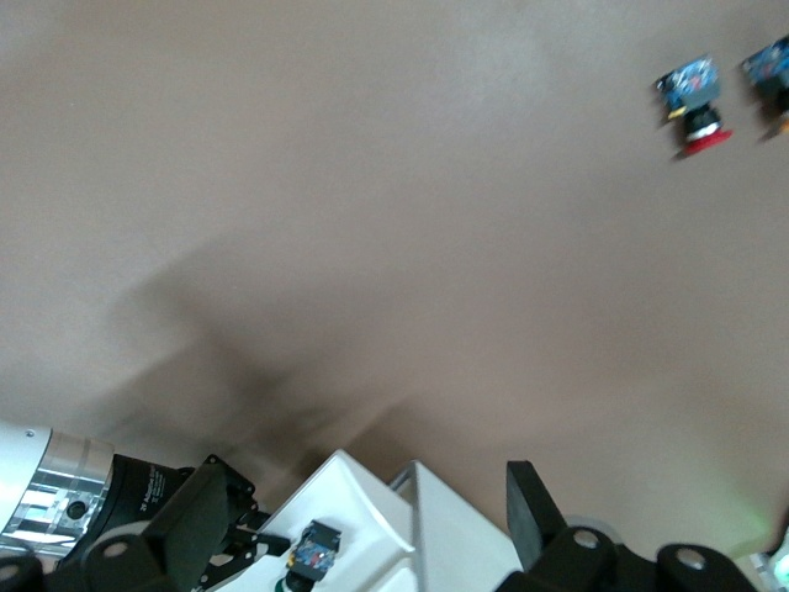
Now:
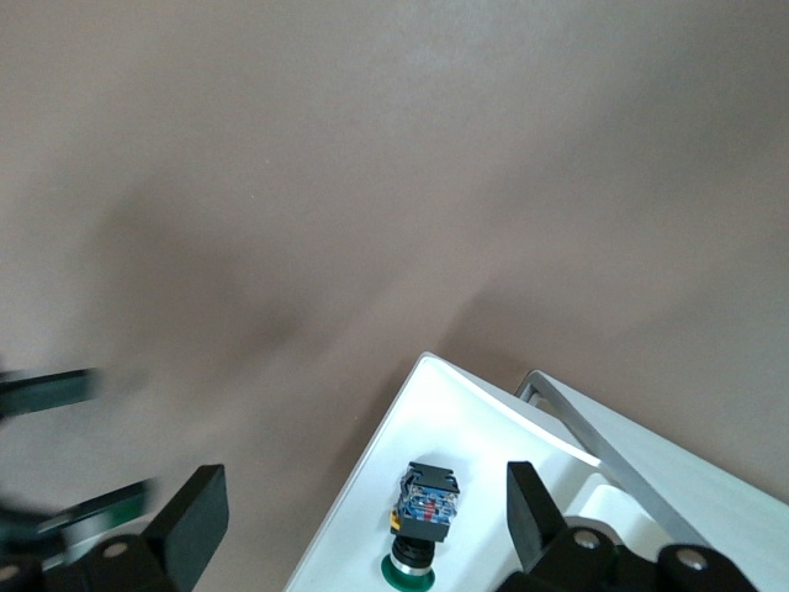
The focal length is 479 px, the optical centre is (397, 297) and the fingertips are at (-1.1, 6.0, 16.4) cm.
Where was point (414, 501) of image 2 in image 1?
[306, 550]
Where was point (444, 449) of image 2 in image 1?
[338, 517]
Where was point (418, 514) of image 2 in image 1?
[306, 560]
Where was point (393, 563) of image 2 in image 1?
[283, 587]
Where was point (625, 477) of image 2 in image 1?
[420, 563]
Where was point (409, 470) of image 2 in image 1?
[309, 526]
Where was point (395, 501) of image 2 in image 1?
[294, 545]
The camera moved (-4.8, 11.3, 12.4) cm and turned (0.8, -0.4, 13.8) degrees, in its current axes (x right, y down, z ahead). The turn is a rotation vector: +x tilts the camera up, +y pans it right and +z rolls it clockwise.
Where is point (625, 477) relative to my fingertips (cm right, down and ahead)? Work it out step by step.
Same point in image 1: (420, 563)
Lens distortion: small
Corrected for the turn = (420, 563) rotated by (-0.8, 0.4, -13.8) degrees = (488, 558)
Shift in x = 488 - 625 = -137 px
Pixels from centre = 488 - 397 = 91 px
Depth = (focal length * move right - pixels from centre * move ahead) / shift = (479 * (-4.8) - 91 * 12.4) / (-137) = (-2299.2 - 1128.4) / (-137) = -3427.6 / (-137) = 25.0 cm
Right of the camera = (x - centre x) * depth / focal length = (625 - 397) * 25.0 / 479 = 11.9 cm
Down from the camera = (y - centre y) * depth / focal length = (477 - 297) * 25.0 / 479 = 9.4 cm
From the fingertips = (right, down, depth) - fingertips = (11.9, 9.4, 25.0) - (-1.1, 6.0, 16.4) = (13.0, 3.4, 8.6) cm
Between the fingers? no
